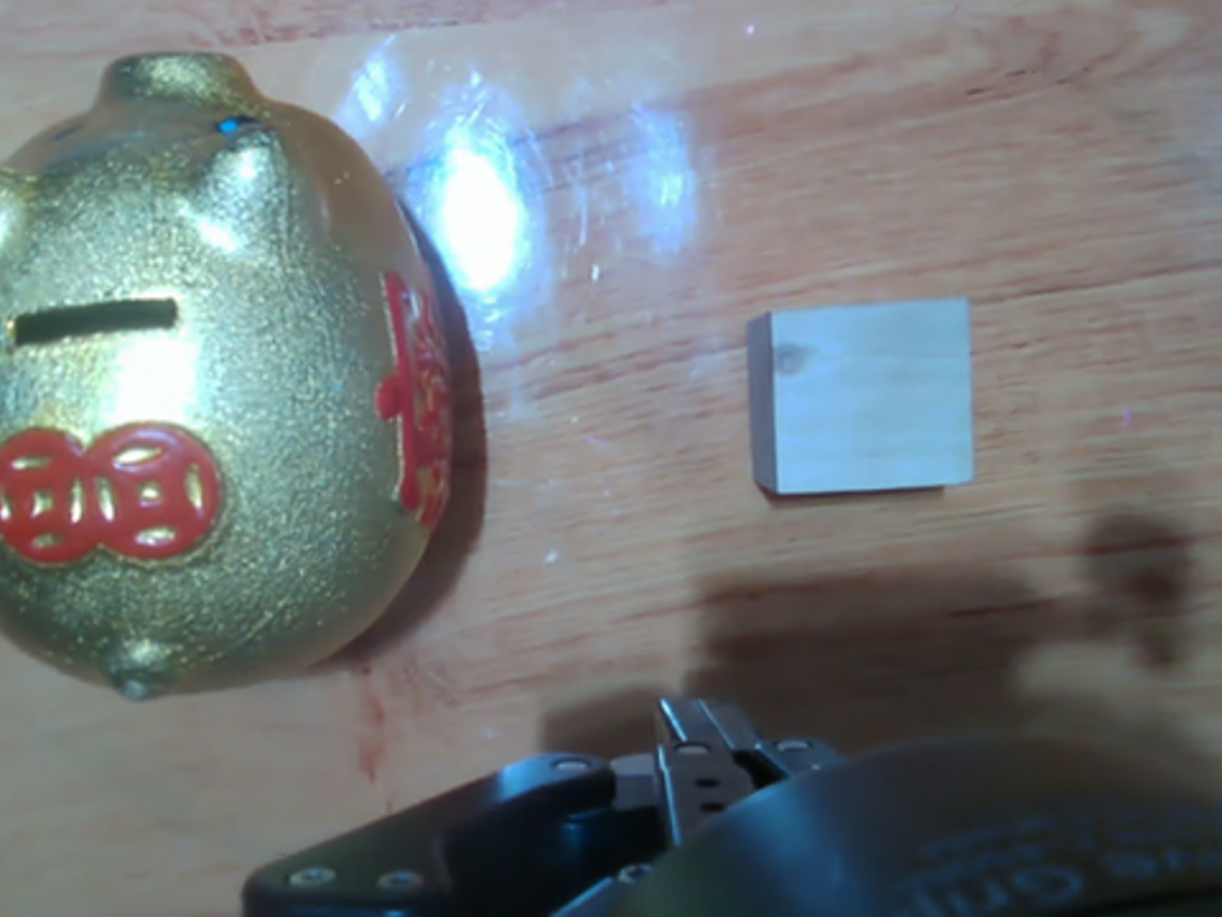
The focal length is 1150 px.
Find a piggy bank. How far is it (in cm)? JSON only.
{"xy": [179, 403], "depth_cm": 24.2}
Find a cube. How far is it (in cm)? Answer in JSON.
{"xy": [859, 368], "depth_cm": 30.3}
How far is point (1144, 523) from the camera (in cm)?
34.7
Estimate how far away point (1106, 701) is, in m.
0.35
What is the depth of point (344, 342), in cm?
25.7
